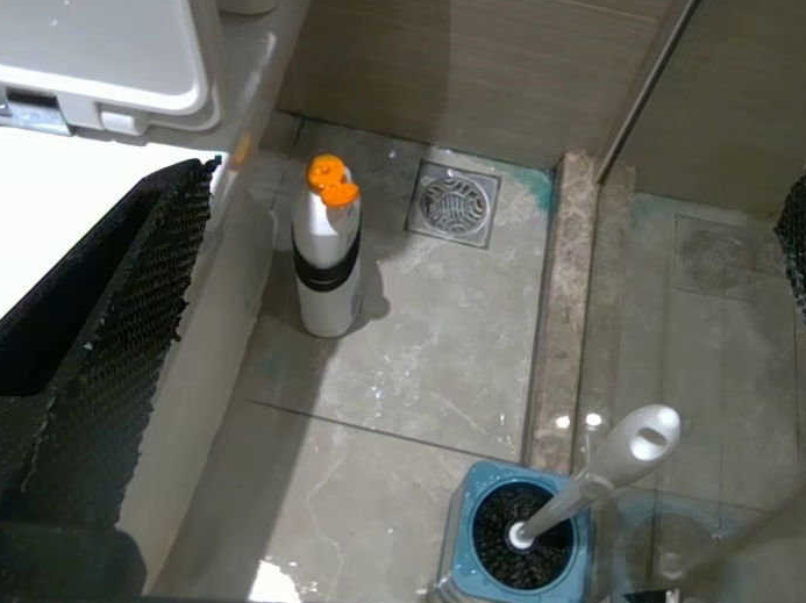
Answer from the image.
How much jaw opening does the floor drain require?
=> 99 mm
